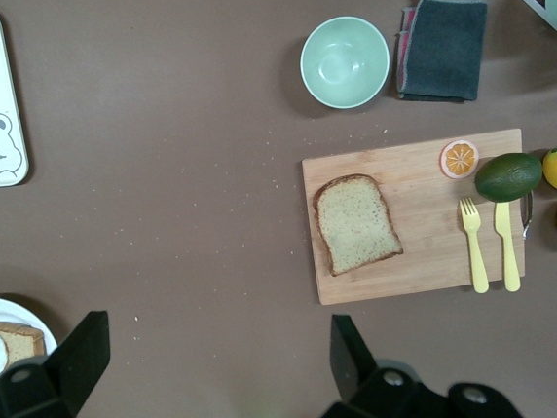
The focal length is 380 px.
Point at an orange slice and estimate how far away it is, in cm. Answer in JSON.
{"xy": [461, 155], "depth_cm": 55.9}
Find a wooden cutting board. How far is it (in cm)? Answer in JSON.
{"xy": [422, 198], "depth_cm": 57.5}
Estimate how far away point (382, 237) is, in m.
0.586
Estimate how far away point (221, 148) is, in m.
0.580
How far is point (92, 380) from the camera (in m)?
0.132
